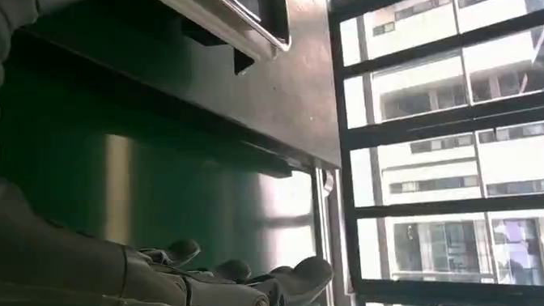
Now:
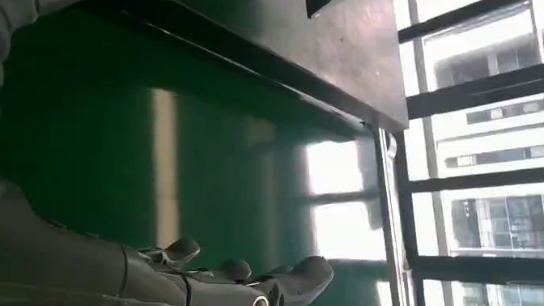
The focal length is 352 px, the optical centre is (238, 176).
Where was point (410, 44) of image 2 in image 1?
[359, 79]
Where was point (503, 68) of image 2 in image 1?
[441, 104]
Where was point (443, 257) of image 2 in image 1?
[384, 280]
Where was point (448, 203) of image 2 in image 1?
[392, 227]
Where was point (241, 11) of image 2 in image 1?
[169, 70]
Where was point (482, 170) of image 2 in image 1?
[420, 198]
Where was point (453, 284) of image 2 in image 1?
[394, 305]
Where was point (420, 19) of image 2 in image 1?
[369, 55]
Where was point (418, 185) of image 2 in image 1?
[362, 212]
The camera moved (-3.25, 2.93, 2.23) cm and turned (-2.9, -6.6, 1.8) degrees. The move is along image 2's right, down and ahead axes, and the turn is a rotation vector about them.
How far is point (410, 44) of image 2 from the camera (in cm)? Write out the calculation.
Match in image 1: (359, 79)
Lens distortion: small
Corrected for the turn = (359, 79) rotated by (2.9, 6.6, -1.8) degrees = (405, 50)
Parallax in y = 50 - 44 = 6 px, too small to triangulate
Depth by eye ~ 263.8 cm
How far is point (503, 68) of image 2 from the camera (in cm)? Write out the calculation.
Match in image 1: (441, 104)
Lens distortion: small
Corrected for the turn = (441, 104) rotated by (2.9, 6.6, -1.8) degrees = (499, 71)
Parallax in x = 499 - 503 = -4 px, too small to triangulate
Depth by eye ~ 229.5 cm
